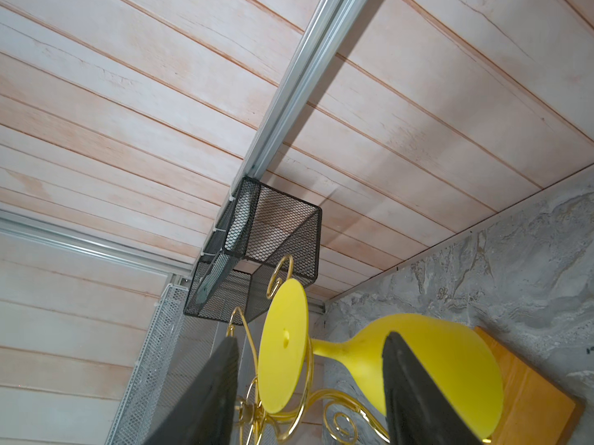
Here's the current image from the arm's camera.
In this image, is the yellow disc located at (285, 332) less than 5 centimetres from the tips of the fingers? True or false? Answer: false
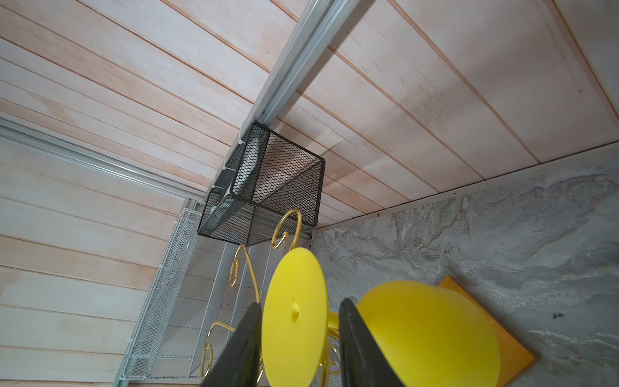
In this image, is the yellow disc located at (295, 304) less than 6 centimetres from the tips of the fingers? True or false? Answer: true
